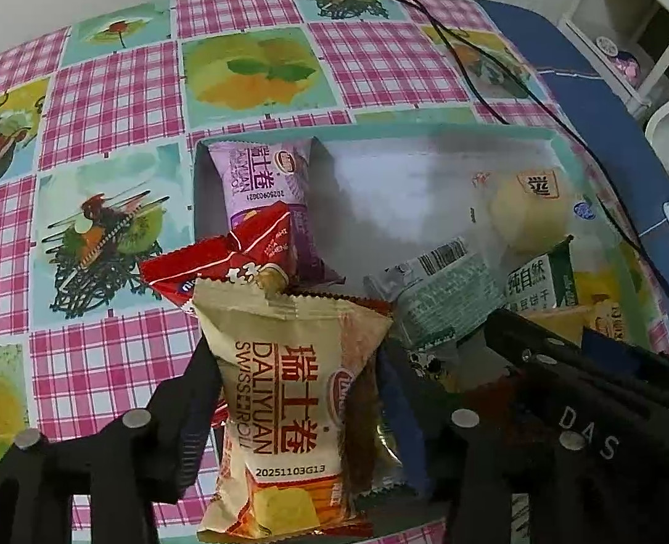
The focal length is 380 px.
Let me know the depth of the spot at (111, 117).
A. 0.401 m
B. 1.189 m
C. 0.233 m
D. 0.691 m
C
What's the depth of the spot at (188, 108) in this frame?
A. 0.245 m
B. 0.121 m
A
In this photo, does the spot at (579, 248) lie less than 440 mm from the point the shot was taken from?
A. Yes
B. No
A
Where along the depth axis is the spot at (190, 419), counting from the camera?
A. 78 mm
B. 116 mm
A
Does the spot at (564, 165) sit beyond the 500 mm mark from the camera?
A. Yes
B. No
B
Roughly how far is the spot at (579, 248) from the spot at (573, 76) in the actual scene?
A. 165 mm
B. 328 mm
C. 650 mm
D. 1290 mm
B
